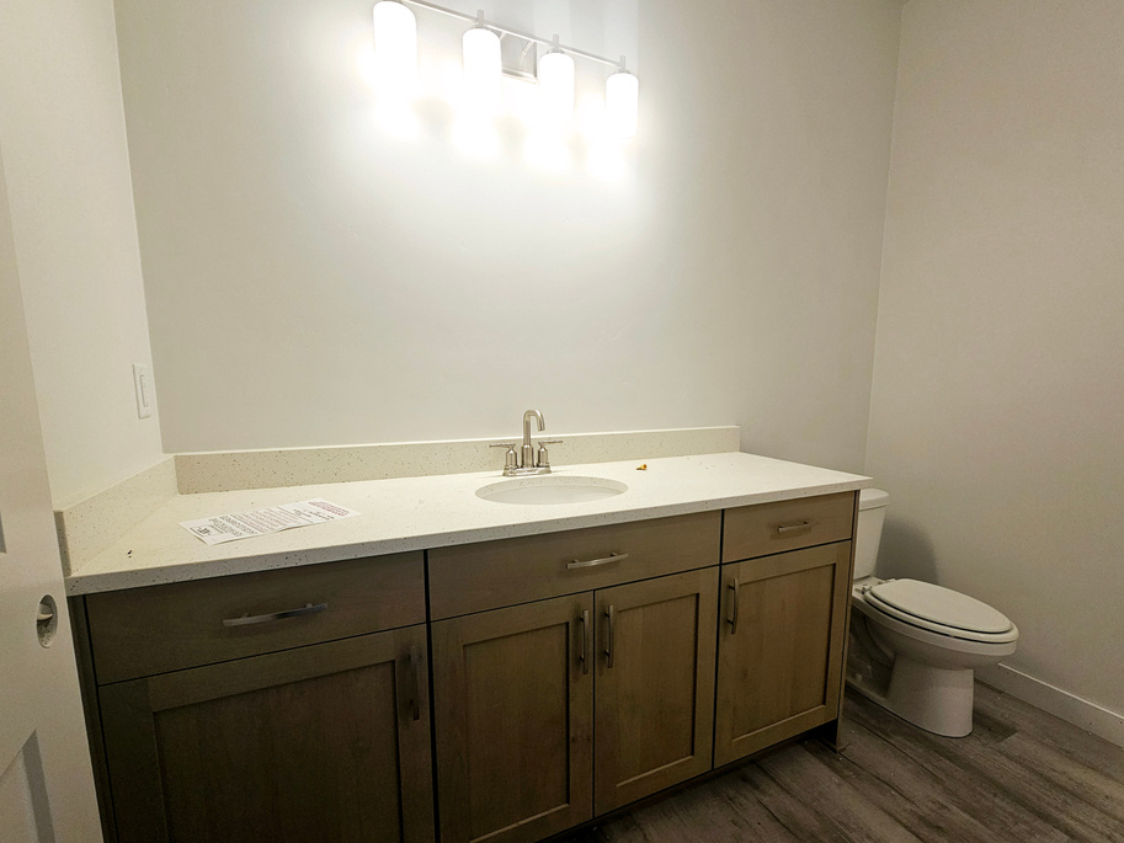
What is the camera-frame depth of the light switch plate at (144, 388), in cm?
125.0
